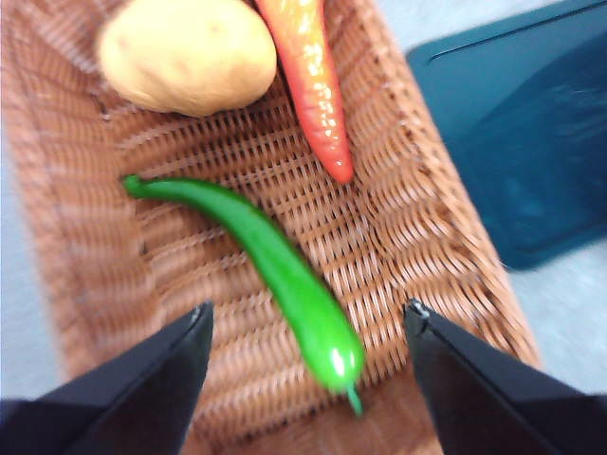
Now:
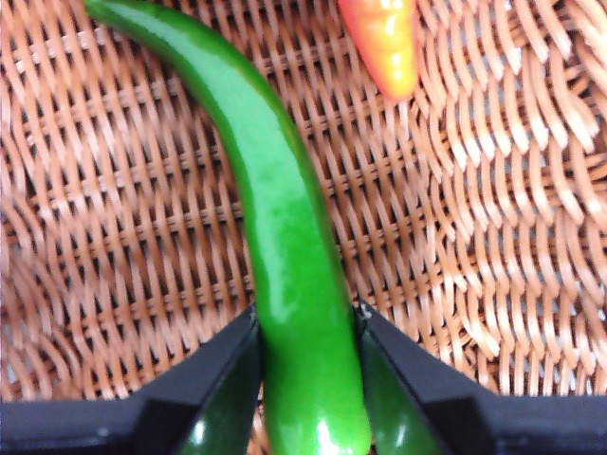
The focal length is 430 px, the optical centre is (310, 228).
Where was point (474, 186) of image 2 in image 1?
[390, 226]
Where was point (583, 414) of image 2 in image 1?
on the gripper
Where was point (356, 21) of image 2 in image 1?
[316, 146]
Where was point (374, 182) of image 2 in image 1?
[336, 229]
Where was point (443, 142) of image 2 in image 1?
[371, 203]
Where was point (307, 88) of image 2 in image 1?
[293, 181]
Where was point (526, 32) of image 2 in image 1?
[397, 147]
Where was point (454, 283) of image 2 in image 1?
[390, 284]
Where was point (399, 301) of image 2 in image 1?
[359, 298]
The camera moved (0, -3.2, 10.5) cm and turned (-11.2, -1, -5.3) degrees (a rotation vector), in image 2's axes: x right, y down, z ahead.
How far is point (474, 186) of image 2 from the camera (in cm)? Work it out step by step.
Match in image 1: (390, 226)
Lens distortion: small
Corrected for the turn = (390, 226) rotated by (11.2, 1, 5.3) degrees = (403, 149)
Parallax in x = 403 - 474 = -71 px
Pixels from centre = 403 - 310 = 93 px
Depth = (focal length * move right - pixels from centre * move ahead) / parallax = (430 * 0 - 93 * 10.5) / (-71) = (0 - 976.5) / (-71) = -976.5 / (-71) = 13.8 cm
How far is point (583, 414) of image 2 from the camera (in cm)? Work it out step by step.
Match in image 1: it moves with the camera, so can't triangulate
Depth by eye ≈ 5.5 cm
